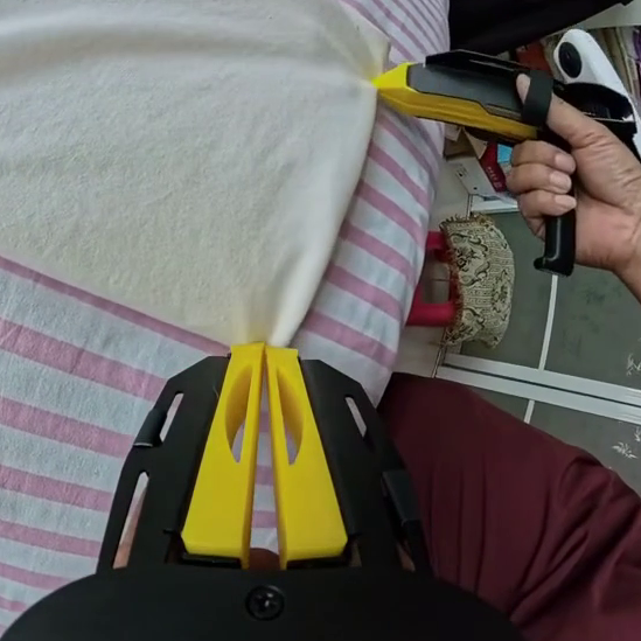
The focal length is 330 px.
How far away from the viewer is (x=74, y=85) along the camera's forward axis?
82 millimetres

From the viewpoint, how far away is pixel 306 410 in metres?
0.092

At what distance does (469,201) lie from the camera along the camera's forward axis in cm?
144.6

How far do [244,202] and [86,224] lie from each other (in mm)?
65

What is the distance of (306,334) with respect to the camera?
17.2cm

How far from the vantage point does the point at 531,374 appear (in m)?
1.086

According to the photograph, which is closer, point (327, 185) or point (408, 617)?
point (408, 617)

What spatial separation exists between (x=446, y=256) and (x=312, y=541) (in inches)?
36.75

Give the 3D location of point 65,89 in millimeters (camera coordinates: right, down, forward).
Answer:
(-88, -90, 80)

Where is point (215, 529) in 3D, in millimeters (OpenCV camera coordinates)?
(-20, 43, 57)

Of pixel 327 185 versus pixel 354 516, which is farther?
pixel 327 185

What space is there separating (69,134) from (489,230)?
0.990 m

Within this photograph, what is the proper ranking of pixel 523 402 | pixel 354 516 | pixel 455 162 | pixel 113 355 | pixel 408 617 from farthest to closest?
1. pixel 455 162
2. pixel 523 402
3. pixel 113 355
4. pixel 354 516
5. pixel 408 617

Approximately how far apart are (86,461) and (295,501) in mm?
104

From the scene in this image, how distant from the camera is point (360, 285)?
0.194m

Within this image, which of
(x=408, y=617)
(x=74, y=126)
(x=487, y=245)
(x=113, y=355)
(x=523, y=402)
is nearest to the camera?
(x=408, y=617)

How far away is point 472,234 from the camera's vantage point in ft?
2.799

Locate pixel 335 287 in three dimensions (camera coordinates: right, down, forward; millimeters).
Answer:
(9, -18, 183)

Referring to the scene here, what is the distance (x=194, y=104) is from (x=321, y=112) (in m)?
0.067

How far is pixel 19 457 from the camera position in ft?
0.288

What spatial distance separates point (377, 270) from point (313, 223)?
65mm

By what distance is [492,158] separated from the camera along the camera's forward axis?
1160 millimetres
